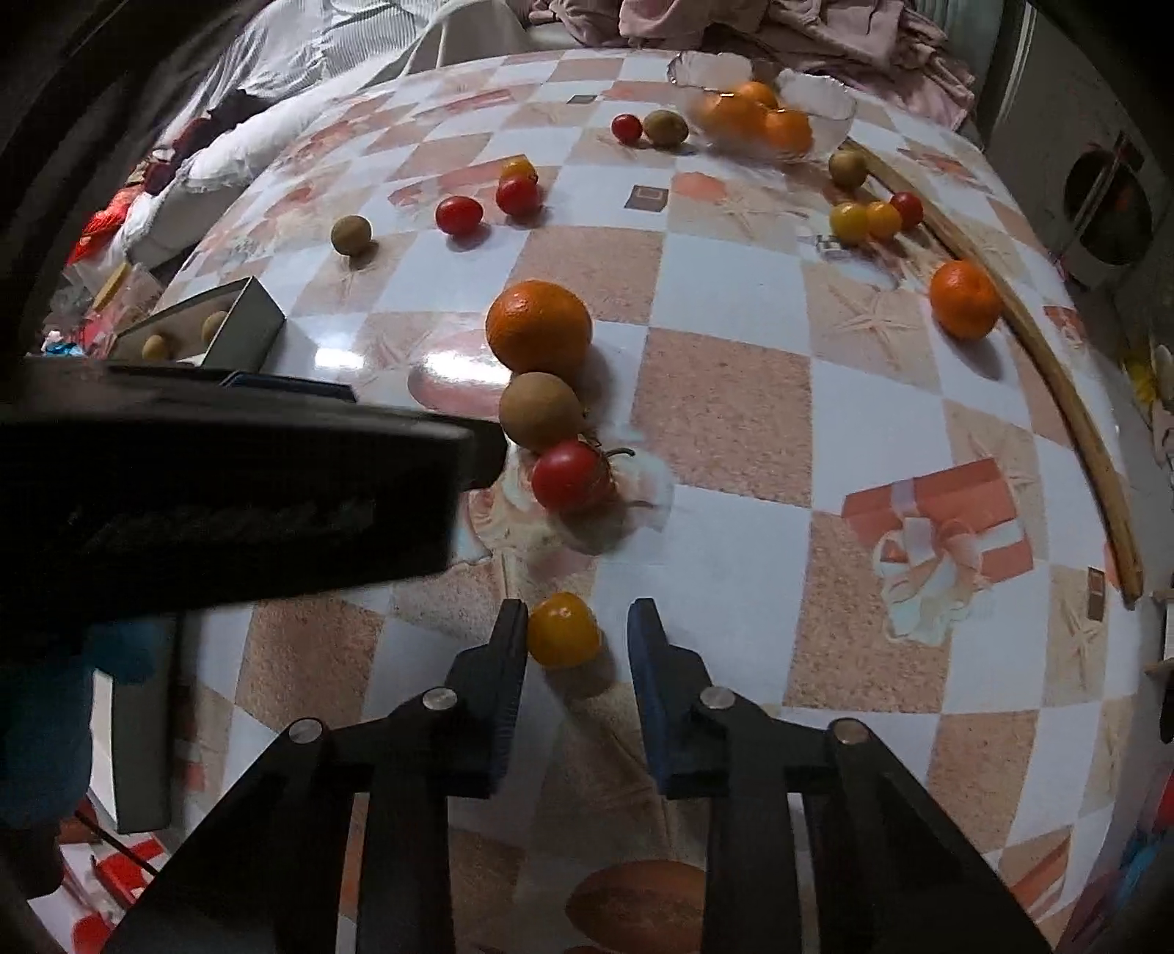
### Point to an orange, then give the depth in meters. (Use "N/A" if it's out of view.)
x=540, y=327, 0.135 metres

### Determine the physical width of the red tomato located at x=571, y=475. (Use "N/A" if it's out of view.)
Around 0.023 metres

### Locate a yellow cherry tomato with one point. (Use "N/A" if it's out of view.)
x=563, y=630

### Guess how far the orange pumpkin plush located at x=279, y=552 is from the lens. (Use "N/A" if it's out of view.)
N/A

